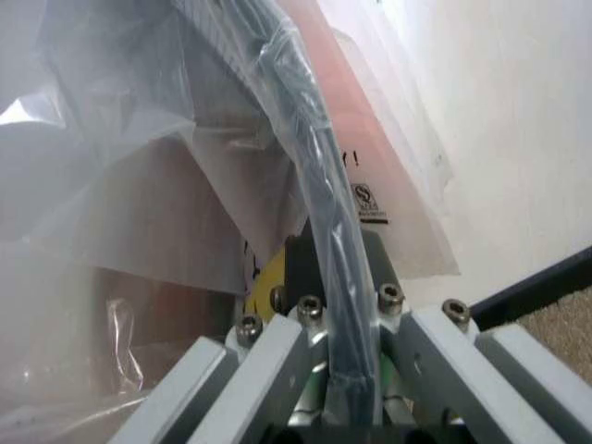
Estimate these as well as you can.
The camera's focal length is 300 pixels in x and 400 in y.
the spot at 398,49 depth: 27 cm.
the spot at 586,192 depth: 33 cm.
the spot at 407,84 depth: 28 cm.
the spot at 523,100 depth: 29 cm.
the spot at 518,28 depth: 27 cm.
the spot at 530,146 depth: 31 cm.
